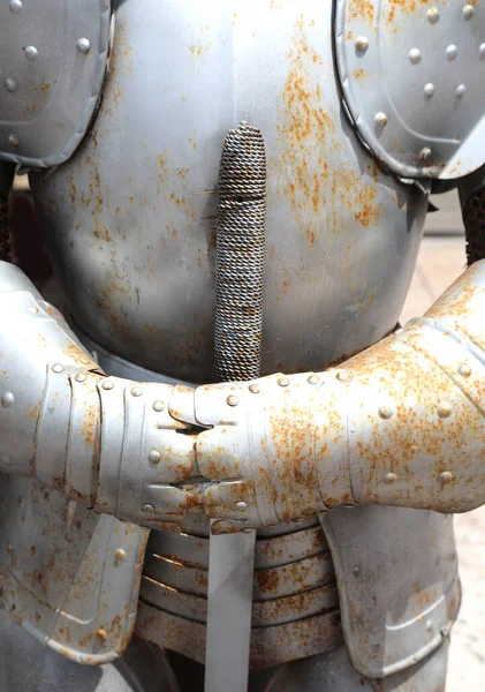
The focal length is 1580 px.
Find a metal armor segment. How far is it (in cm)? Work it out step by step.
Pixel: (393, 584)
Edges: (386, 508), (400, 669)
Size in pixels = √((400 - 386)² + (669 - 508)²) = 162 px
Physical size ≈ 17.0 cm
Depth = focal length · physical size / size in pixels = 1580 · 17.0 / 162 = 165.8 cm
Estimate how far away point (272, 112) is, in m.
1.456
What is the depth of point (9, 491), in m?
1.709
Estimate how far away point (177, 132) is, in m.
1.457
